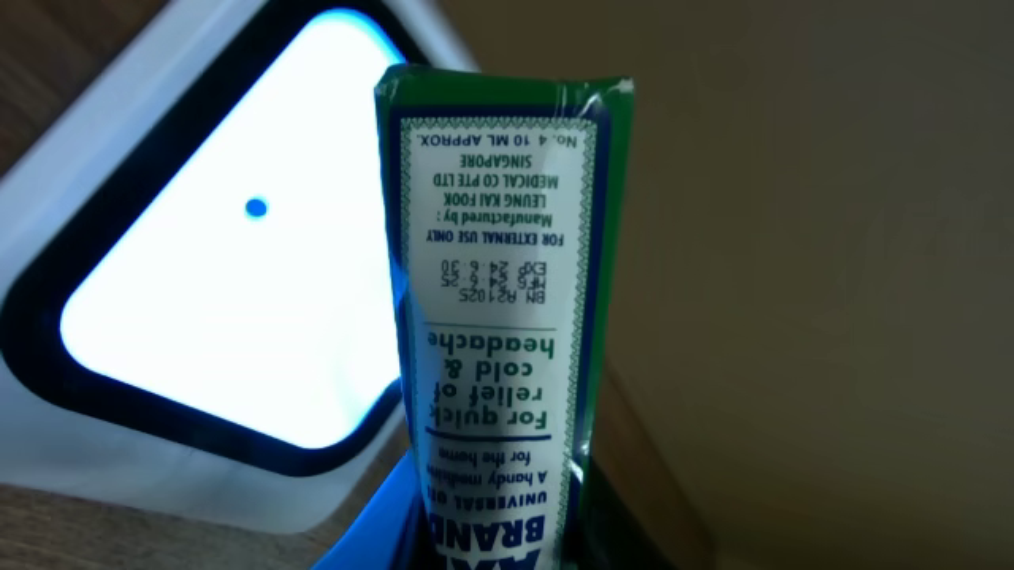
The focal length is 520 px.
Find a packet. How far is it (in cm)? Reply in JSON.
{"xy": [504, 148], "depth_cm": 5.8}
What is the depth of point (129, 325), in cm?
8.1
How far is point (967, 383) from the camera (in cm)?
24.7
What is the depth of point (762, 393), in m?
0.330
